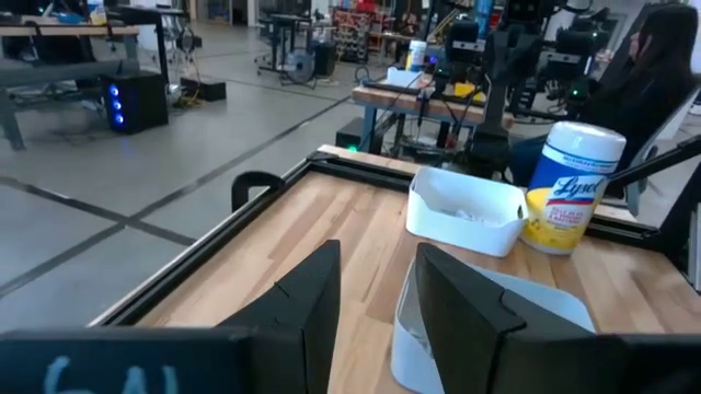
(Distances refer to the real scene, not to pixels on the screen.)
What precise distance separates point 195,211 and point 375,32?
4.658 m

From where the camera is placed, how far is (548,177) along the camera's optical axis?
0.612 m

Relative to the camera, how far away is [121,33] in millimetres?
3276

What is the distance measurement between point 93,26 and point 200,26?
3.327m

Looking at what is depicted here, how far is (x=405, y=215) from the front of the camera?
0.698m

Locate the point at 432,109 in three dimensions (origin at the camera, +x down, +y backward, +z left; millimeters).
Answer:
(-480, -1873, -419)

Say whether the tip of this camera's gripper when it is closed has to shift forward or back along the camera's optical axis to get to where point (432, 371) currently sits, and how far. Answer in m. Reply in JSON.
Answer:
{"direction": "forward", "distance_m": 0.232}

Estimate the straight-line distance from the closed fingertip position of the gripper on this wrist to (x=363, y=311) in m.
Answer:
0.374

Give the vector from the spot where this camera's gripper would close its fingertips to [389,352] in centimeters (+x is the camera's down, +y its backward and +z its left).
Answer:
(15.6, -29.8, -3.2)

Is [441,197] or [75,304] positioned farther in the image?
[75,304]

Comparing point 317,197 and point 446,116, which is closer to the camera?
point 317,197

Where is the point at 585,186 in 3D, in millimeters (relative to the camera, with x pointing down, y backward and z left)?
(-23, -582, -385)

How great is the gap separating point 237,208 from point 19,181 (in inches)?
105.07

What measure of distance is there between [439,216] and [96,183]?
271.9 cm

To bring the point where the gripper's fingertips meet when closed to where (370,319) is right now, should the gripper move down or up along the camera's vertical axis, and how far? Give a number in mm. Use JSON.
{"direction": "down", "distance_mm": 131}

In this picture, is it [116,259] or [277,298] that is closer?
[277,298]

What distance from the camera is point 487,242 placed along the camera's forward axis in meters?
0.601

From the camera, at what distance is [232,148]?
131.04 inches

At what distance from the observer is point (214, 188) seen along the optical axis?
2612 millimetres

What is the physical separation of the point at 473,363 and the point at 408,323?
393 mm

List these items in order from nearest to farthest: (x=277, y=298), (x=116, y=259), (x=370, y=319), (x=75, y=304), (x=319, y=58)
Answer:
1. (x=277, y=298)
2. (x=370, y=319)
3. (x=75, y=304)
4. (x=116, y=259)
5. (x=319, y=58)

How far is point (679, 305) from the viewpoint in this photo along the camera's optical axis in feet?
1.770

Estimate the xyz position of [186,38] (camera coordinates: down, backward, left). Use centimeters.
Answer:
(-230.7, -501.2, 236.5)

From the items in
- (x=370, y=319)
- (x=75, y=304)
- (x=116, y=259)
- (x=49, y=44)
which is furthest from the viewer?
(x=49, y=44)

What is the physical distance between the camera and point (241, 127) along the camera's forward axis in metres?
3.849

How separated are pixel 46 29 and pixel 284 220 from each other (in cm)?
337.6

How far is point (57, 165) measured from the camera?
8.668 feet
